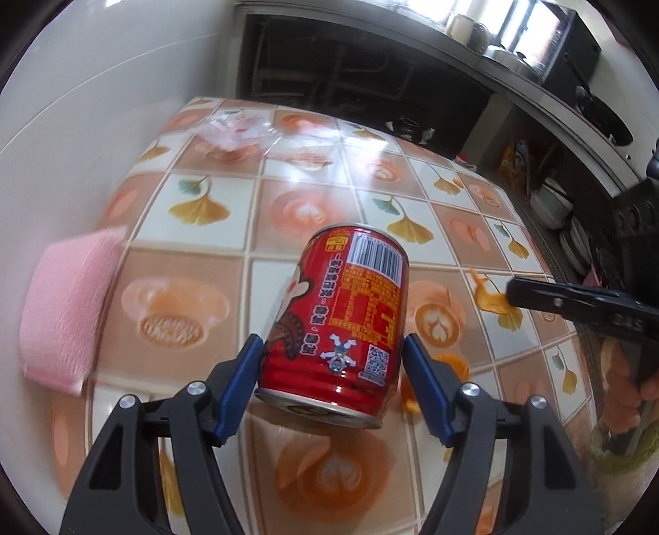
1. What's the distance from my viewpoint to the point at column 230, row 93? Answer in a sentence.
The point at column 230, row 93 sits 710 mm from the camera.
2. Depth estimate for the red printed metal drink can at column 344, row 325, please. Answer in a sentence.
The estimated depth of the red printed metal drink can at column 344, row 325 from the camera is 101 mm.
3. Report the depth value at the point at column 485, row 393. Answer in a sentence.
Measured from the camera, the point at column 485, row 393 is 68 mm away.
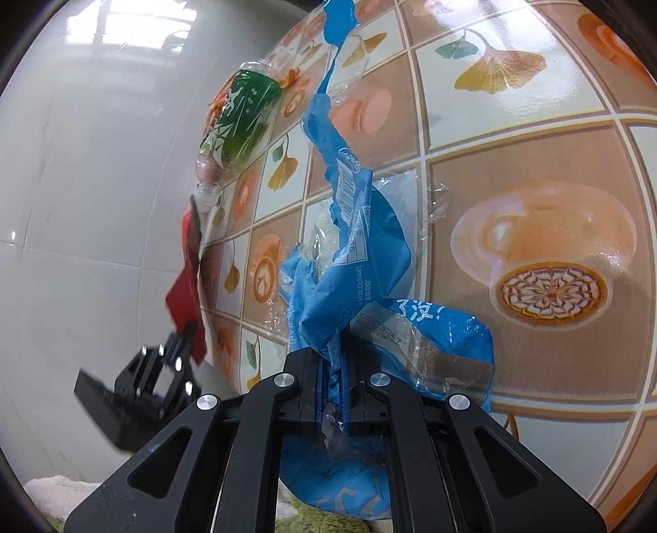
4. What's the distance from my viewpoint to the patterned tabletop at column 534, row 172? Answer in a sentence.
The patterned tabletop at column 534, row 172 sits 68 mm from the camera.
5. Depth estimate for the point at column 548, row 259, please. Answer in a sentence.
The estimated depth of the point at column 548, row 259 from the camera is 66 mm.
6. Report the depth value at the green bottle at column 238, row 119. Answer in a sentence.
Measured from the camera, the green bottle at column 238, row 119 is 278 mm away.
